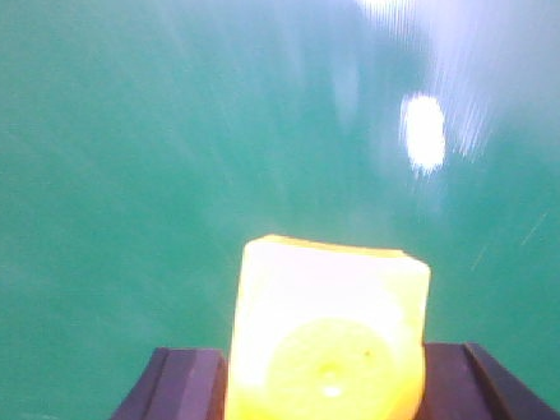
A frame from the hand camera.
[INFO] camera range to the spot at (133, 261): 25.3 centimetres
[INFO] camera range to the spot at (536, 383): 22.8 centimetres
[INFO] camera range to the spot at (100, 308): 25.1 centimetres
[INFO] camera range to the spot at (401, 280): 10.4 centimetres
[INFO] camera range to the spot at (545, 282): 23.4 centimetres
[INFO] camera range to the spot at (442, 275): 23.9 centimetres
